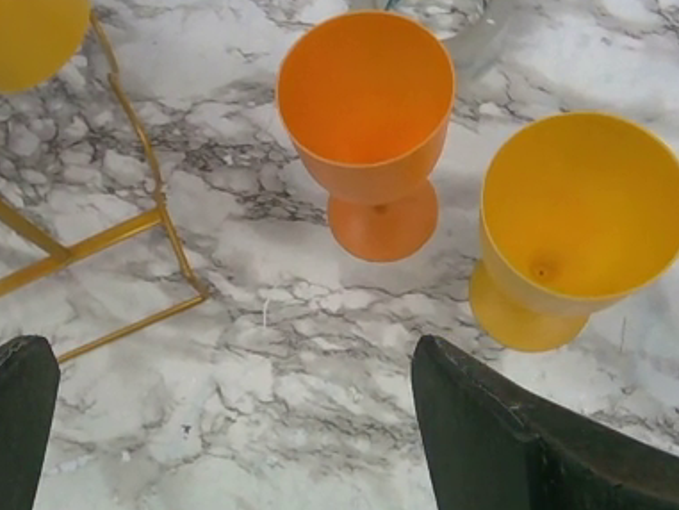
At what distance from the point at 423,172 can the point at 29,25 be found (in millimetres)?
203

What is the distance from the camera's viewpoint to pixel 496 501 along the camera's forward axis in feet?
0.326

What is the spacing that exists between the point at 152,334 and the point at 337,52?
0.241 meters

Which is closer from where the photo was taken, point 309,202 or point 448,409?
point 448,409

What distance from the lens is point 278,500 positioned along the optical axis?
0.442 meters

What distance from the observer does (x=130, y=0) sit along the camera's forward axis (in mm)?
567

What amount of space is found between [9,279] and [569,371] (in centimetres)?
37.1

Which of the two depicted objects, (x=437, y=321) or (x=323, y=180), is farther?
(x=437, y=321)

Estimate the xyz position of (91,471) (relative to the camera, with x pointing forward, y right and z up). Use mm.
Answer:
(459, -169, -148)

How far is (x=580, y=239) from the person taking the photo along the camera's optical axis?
38.6cm

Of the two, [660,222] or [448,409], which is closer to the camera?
[448,409]

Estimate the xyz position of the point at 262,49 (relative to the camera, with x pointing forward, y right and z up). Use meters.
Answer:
(0.539, -0.060, 0.159)

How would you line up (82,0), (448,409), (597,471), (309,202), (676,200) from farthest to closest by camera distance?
1. (309,202)
2. (82,0)
3. (676,200)
4. (448,409)
5. (597,471)

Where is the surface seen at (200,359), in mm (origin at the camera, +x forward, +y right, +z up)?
(473, -96, -72)

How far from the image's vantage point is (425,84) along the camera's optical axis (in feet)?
1.187

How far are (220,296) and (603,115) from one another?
0.275 m

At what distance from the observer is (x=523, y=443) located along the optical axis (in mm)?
90

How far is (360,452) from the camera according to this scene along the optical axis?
44.5 centimetres

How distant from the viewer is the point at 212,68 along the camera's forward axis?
21.20 inches

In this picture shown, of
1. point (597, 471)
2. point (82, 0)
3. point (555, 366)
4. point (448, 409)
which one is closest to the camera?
point (597, 471)

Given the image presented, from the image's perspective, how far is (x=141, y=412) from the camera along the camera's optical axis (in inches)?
18.38

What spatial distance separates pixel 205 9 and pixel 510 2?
0.236 m

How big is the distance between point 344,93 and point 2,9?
0.176 meters
